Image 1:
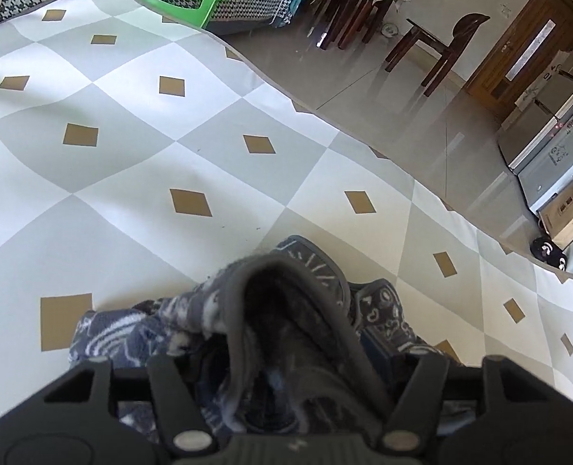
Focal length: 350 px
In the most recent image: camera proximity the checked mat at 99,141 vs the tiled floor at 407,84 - the checked mat
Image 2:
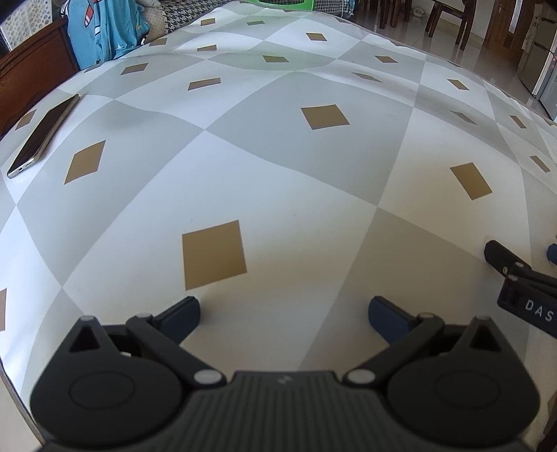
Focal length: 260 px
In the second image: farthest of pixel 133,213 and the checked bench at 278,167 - the checked bench at 278,167
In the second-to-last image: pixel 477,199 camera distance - 5 ft
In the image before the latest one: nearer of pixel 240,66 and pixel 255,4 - pixel 240,66
